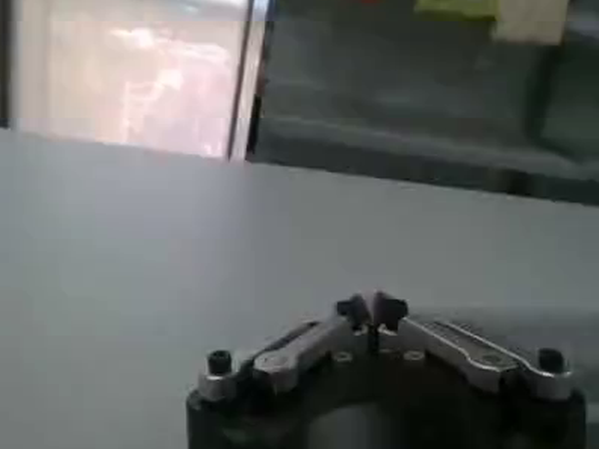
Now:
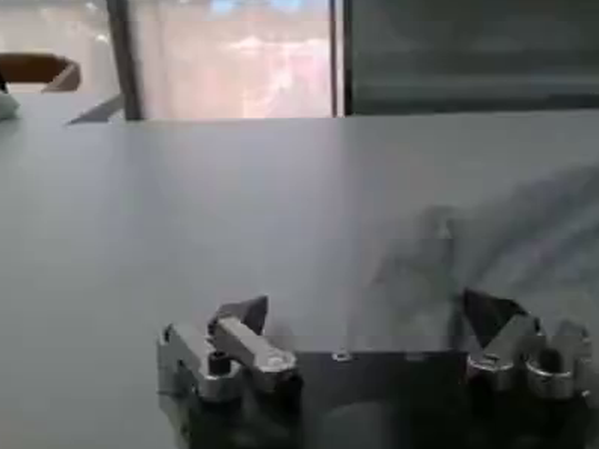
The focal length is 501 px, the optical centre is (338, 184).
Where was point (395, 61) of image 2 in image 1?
[301, 96]
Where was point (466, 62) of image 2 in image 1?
[369, 111]
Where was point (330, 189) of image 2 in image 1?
[246, 258]
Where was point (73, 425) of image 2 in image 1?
out of view
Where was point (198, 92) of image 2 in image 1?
[81, 84]
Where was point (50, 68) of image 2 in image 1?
out of view
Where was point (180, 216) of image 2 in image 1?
[69, 276]
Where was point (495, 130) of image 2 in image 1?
[407, 204]
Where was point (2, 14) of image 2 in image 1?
out of view
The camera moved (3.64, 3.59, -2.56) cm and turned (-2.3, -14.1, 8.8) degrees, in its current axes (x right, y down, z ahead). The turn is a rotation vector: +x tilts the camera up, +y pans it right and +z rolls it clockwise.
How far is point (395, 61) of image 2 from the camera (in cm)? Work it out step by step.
In image 1: (301, 96)
Lens distortion: small
Without the rotation = (301, 96) rotated by (2.3, 14.1, -8.8) degrees = (410, 71)
Parallax in x = 410 - 395 = 15 px
Pixels from centre = 410 - 338 = 72 px
Depth = (focal length * move right - pixels from centre * move ahead) / parallax = (501 * 3.64 - 72 * (-2.56)) / 15 = (1823.64 - (-184.32)) / 15 = 2007.96 / 15 = 133.9 cm
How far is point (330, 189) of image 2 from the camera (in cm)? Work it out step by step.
In image 1: (246, 258)
Lens distortion: small
Without the rotation = (246, 258) rotated by (2.3, 14.1, -8.8) degrees = (381, 240)
Parallax in x = 381 - 330 = 51 px
Pixels from centre = 381 - 338 = 43 px
Depth = (focal length * move right - pixels from centre * move ahead) / parallax = (501 * 3.64 - 43 * (-2.56)) / 51 = (1823.64 - (-110.08)) / 51 = 1933.72 / 51 = 37.9 cm
